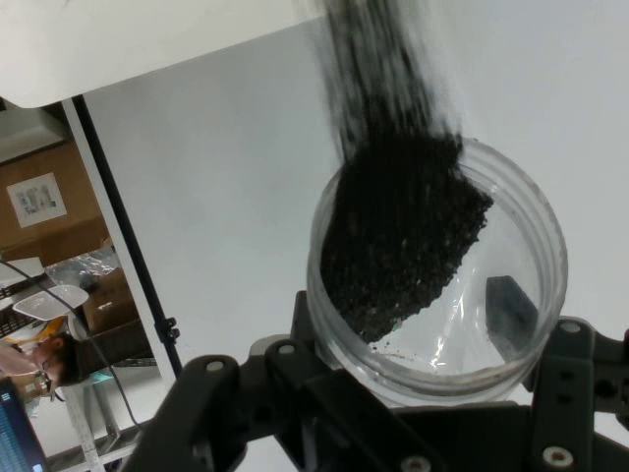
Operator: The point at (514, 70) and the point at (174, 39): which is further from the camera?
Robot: It would be the point at (514, 70).
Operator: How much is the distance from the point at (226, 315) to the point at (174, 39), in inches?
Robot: Somewhere around 21.8 inches.
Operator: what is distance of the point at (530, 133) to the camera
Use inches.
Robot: Close to 41.9 inches.
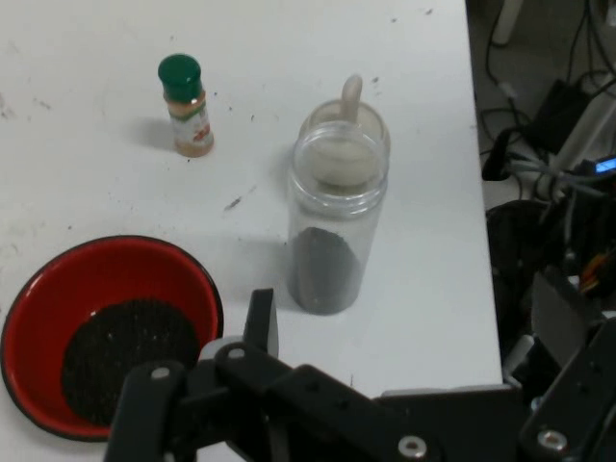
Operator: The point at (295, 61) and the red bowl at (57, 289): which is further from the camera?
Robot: It would be the point at (295, 61).
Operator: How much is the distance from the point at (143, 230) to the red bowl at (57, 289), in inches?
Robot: Somewhere around 4.1 inches.
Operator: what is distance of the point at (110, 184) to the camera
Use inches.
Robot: Close to 21.8 inches.
